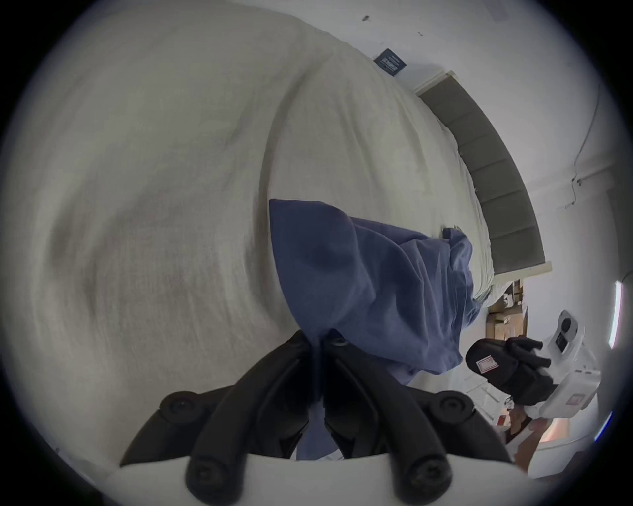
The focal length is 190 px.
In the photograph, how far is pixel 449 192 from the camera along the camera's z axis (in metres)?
0.42

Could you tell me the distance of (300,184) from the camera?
5.42 inches

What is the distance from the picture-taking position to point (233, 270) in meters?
0.10

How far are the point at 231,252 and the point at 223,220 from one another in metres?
0.02

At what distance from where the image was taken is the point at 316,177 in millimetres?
148

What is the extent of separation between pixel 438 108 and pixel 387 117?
34.24 inches

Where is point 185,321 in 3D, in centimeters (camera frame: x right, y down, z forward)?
(-6.9, 3.5, 8.0)

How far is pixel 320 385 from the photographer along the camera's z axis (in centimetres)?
8.3

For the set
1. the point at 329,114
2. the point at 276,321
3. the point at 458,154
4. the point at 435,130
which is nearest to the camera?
the point at 276,321

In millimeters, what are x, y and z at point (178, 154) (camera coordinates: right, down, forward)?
(-87, -63, 86)

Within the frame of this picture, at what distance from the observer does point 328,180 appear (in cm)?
15.6

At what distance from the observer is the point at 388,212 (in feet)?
0.67

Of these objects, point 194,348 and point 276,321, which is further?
point 276,321

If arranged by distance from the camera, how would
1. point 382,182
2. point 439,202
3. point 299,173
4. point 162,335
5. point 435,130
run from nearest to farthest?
point 162,335, point 299,173, point 382,182, point 439,202, point 435,130

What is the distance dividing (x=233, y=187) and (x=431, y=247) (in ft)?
0.74

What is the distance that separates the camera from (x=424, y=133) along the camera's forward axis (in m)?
0.43

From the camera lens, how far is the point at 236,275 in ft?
0.33

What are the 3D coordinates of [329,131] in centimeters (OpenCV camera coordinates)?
(1.3, -12.9, 17.1)

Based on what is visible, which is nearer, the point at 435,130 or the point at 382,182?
the point at 382,182

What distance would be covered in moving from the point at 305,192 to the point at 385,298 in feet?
0.35

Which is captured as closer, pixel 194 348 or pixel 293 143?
pixel 194 348

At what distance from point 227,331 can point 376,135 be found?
0.29 m

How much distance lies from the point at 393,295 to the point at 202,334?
0.15 metres
